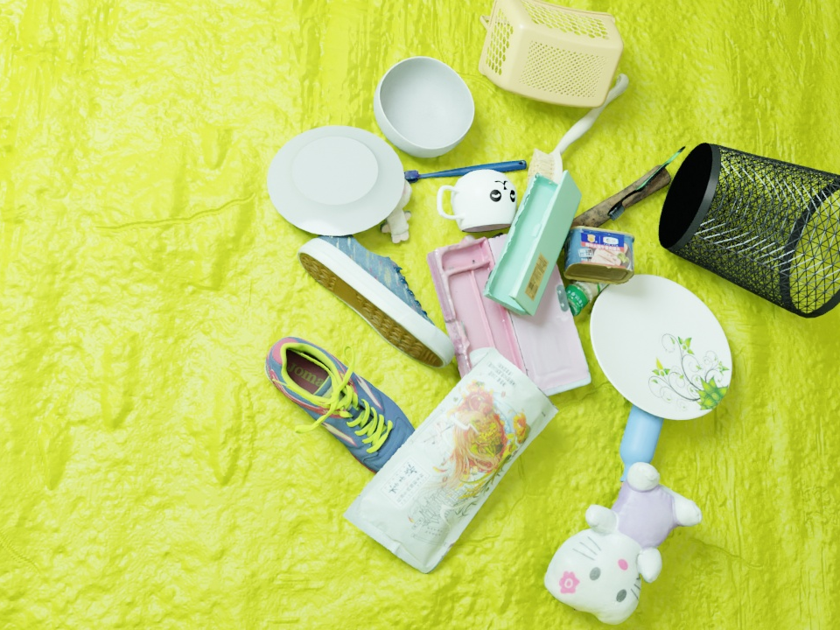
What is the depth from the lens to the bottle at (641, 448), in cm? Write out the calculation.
Edge pixels: (642, 410), (621, 481)
Physical size across the view ≈ 10.4 cm
Size in the image = sqrt((642 - 621)^2 + (481 - 410)^2) = 74 px
Focal length ≈ 800 px
Distance = focal length * physical size / size in the image = 800 * 10.4 / 74 = 112.4 cm
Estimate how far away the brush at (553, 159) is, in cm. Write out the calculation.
Edge pixels: (622, 74), (547, 178)
Physical size across the view ≈ 19.0 cm
Size in the image = sqrt((622 - 547)^2 + (178 - 74)^2) = 128 px
Distance = focal length * physical size / size in the image = 800 * 19.0 / 128 = 118.8 cm
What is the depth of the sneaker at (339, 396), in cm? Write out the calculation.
Edge pixels: (269, 350), (398, 448)
Physical size across the view ≈ 19.5 cm
Size in the image = sqrt((398 - 269)^2 + (448 - 350)^2) = 162 px
Distance = focal length * physical size / size in the image = 800 * 19.5 / 162 = 96.3 cm
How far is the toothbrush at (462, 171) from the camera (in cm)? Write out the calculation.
Edge pixels: (404, 177), (527, 165)
Physical size across the view ≈ 17.3 cm
Size in the image = sqrt((527 - 404)^2 + (177 - 165)^2) = 124 px
Distance = focal length * physical size / size in the image = 800 * 17.3 / 124 = 111.6 cm
